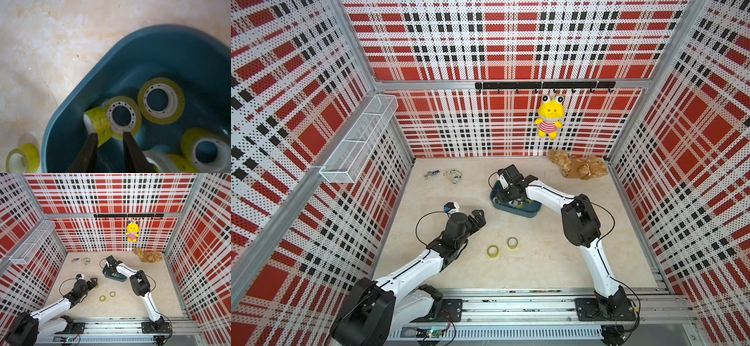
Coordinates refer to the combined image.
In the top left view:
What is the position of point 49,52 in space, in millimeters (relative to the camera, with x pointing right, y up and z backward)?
(-117, 56, -163)

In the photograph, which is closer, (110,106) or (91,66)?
(110,106)

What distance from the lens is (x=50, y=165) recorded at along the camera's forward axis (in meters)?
0.081

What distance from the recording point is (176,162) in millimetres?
106

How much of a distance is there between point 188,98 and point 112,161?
120 millimetres

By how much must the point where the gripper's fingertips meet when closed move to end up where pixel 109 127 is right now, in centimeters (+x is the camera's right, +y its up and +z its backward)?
(0.0, 0.5, -1.8)

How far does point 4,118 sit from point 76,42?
19.4 cm

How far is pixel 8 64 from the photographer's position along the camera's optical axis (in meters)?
0.175

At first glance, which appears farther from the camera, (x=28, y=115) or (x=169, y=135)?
(x=28, y=115)

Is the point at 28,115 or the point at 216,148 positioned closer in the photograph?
the point at 216,148

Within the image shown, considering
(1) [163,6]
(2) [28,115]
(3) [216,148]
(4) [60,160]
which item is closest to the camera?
(4) [60,160]

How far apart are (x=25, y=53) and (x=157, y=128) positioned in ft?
0.827

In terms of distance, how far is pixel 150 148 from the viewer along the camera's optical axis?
0.128 m

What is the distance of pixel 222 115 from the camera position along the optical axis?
0.366 feet

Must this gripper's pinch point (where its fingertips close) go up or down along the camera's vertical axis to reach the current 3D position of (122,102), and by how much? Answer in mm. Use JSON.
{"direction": "up", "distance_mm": 32}

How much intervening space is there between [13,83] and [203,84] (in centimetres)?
29.0

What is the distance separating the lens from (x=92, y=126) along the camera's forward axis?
105mm

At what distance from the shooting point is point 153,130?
0.422ft

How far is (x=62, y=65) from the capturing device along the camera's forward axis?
15.7cm

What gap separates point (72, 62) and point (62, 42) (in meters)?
0.039

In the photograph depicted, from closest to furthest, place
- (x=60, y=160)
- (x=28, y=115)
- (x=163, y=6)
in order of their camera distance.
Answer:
(x=60, y=160) → (x=163, y=6) → (x=28, y=115)

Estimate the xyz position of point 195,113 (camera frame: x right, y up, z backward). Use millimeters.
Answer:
(94, -29, -122)

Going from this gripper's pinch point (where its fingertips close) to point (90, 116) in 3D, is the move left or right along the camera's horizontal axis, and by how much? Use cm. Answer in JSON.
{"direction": "left", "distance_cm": 2.2}

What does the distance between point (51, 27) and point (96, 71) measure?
161 millimetres

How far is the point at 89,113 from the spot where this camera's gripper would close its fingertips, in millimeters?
36

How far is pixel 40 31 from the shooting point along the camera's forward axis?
16.8 centimetres

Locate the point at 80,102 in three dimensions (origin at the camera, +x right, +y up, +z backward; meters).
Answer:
(-0.034, -0.014, -0.092)
